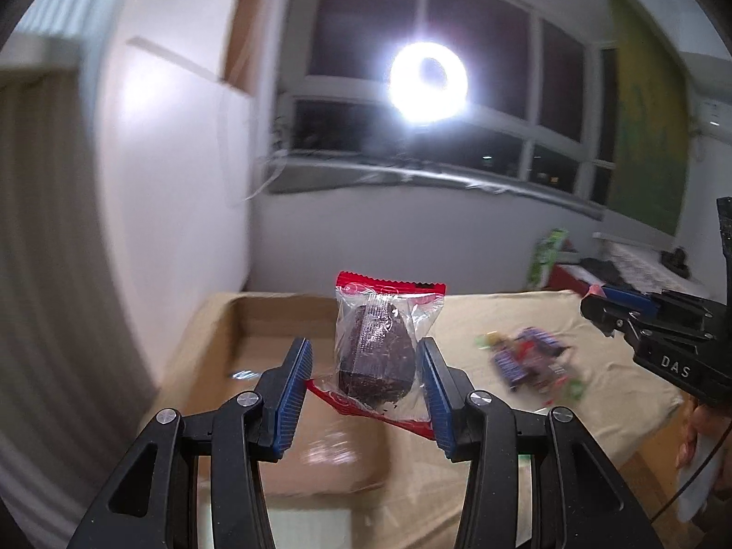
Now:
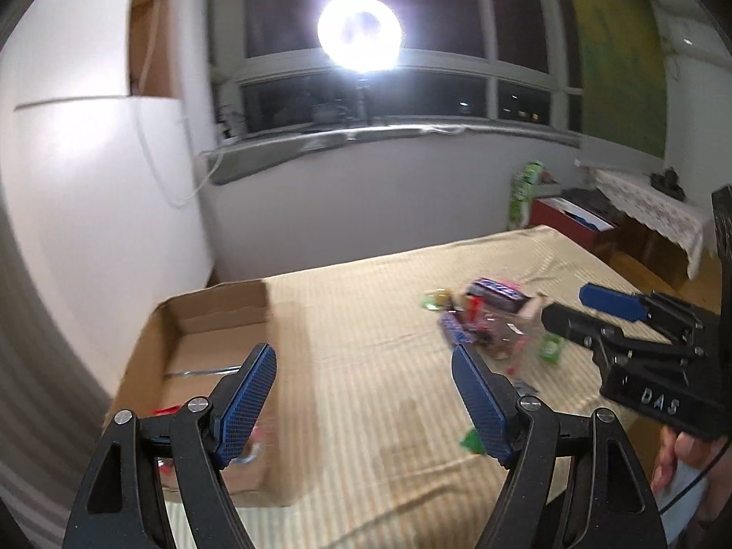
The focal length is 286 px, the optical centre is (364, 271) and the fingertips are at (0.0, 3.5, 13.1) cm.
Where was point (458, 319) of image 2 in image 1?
[510, 358]
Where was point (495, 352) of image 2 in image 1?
[539, 387]
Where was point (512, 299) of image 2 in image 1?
[551, 347]
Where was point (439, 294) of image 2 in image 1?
[491, 337]
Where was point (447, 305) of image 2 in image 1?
[498, 347]
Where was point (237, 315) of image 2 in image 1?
[306, 327]
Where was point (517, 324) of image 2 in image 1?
[555, 367]
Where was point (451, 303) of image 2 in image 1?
[502, 344]
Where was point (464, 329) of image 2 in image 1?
[514, 366]
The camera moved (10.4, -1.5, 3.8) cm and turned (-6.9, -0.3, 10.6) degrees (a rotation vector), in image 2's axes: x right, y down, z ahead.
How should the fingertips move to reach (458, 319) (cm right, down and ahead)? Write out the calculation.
Match in image 1: (510, 358)
Lens distortion: too large to triangulate
Depth by eye ≈ 30.0 cm
Right of the camera ≈ 10.5 cm
Down from the camera ≈ 5.4 cm
From the fingertips = (right, down, depth) - fingertips = (10.5, 5.4, 30.0) - (0.0, 3.5, 13.1) = (10.5, 1.9, 16.9) cm
If I closed now, would that point be between the fingertips? no
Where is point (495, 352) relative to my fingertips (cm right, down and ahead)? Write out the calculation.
Match in image 1: (539, 387)
Lens distortion: too large to triangulate
Depth by eye ≈ 26.3 cm
Right of the camera ≈ 13.4 cm
Down from the camera ≈ 8.4 cm
From the fingertips = (right, down, depth) - fingertips = (13.4, 8.4, 26.3) - (0.0, 3.5, 13.1) = (13.4, 4.9, 13.2) cm
If I closed now, would that point be between the fingertips? no
